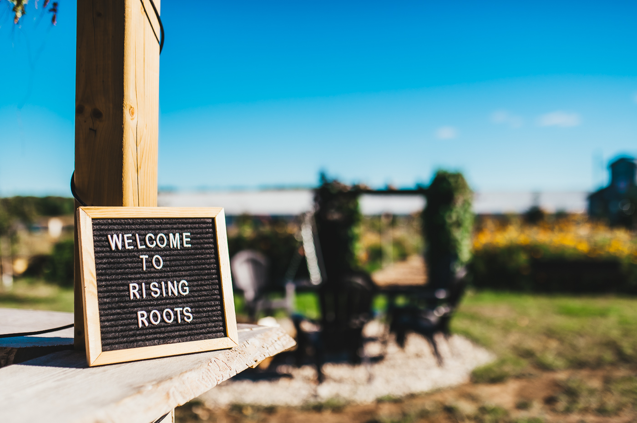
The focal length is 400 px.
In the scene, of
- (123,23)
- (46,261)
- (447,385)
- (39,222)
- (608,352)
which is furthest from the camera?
(39,222)

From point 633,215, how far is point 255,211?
15.6 m

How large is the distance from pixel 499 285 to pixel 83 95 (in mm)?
9378

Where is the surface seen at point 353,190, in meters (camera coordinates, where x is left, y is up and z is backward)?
(-0.57, 0.35, -6.60)

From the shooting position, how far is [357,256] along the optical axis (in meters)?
7.44

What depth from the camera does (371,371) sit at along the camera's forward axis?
4.18m

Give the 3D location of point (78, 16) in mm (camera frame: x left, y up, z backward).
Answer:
(619, 504, -1038)

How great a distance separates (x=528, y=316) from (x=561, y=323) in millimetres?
520

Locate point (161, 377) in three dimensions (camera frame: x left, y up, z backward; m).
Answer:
(0.30, -0.32, -0.77)

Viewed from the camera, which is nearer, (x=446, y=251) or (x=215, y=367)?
(x=215, y=367)

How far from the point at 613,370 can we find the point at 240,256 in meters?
4.51

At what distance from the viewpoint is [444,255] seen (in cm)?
784

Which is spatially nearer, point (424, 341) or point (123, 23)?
point (123, 23)

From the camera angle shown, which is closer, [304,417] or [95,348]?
[95,348]

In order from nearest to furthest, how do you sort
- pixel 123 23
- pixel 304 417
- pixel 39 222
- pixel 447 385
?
pixel 123 23 → pixel 304 417 → pixel 447 385 → pixel 39 222

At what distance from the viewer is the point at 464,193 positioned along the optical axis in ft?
25.5

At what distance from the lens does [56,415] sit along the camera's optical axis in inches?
24.0

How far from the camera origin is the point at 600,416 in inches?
124

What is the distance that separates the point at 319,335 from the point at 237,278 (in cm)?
177

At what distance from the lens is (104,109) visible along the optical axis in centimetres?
102

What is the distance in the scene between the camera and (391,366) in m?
4.33

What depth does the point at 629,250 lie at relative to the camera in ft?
28.5

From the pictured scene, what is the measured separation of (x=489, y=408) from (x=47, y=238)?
12.9 meters
